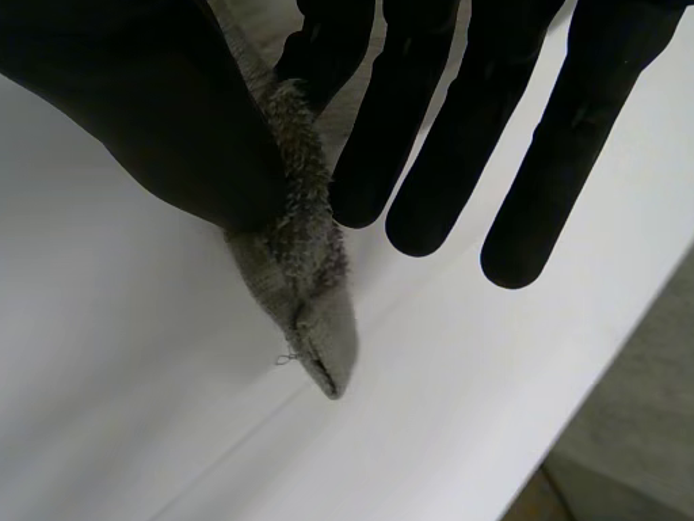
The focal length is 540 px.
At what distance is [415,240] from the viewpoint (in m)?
0.133

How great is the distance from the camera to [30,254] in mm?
161

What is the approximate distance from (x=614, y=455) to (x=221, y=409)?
1191mm

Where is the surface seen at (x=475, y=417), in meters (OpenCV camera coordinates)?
(0.063, 0.077, 0.261)

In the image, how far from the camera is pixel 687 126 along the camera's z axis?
410mm

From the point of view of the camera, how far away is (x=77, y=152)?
0.169 m

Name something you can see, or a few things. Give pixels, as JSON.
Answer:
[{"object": "towel", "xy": [307, 291]}]

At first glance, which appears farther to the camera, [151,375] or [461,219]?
[461,219]

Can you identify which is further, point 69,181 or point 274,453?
point 274,453

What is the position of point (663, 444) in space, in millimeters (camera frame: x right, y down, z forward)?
(611, 355, 1014)

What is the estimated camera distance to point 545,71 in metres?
0.304

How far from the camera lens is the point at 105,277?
0.566ft

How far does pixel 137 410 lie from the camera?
175 mm

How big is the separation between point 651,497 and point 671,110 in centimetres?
104.2

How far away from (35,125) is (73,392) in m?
0.083

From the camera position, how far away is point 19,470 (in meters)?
0.157

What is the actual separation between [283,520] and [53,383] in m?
0.099

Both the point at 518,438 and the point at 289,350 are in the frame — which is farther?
the point at 518,438
